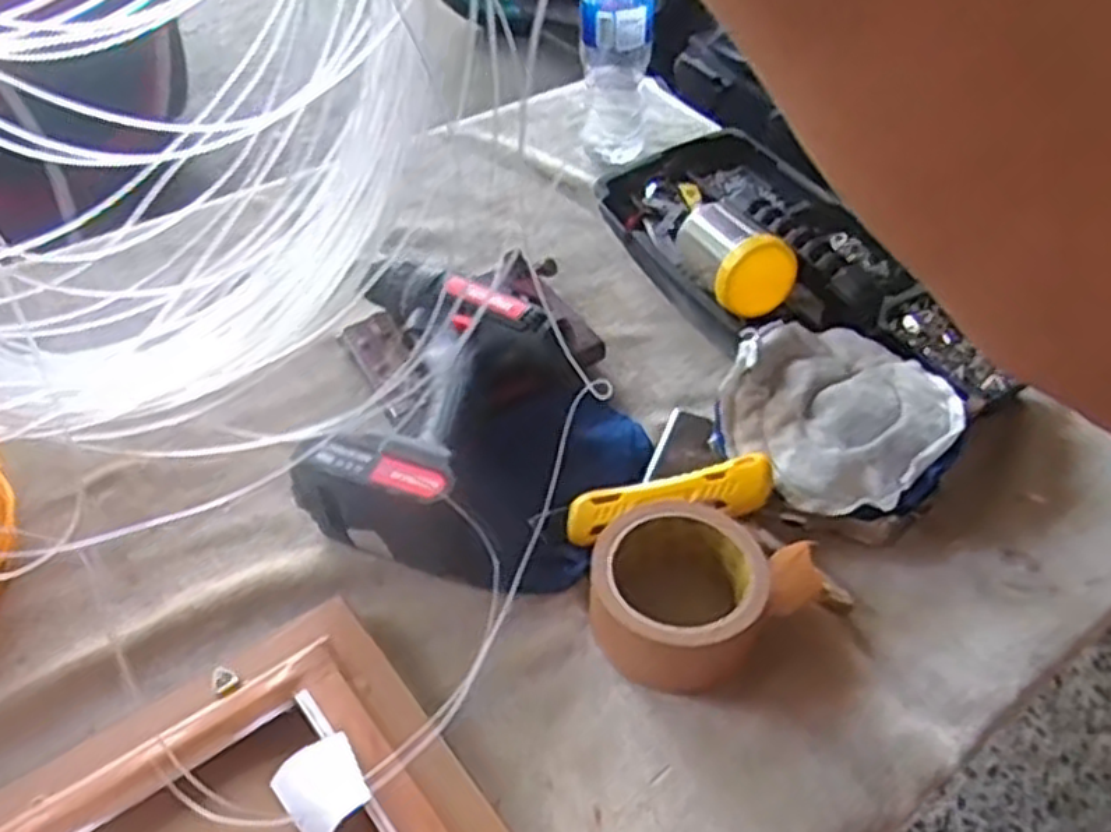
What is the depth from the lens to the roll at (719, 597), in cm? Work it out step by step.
Edges: (587, 591), (821, 591)
Actual span parallel to the image plane ≈ 13.6 cm
Span in pixels = 821 - 587 = 234 px
Focal length ≈ 940 px
Depth = focal length · actual span / span in pixels = 940 · 13.6 / 234 = 54.6 cm
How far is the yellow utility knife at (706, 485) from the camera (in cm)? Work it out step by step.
Edges: (566, 528), (773, 478)
Actual span parallel to the image plane ≈ 13.2 cm
Span in pixels = √((773 - 566)² + (528 - 478)²) = 213 px
Depth = focal length · actual span / span in pixels = 940 · 13.2 / 213 = 58.3 cm
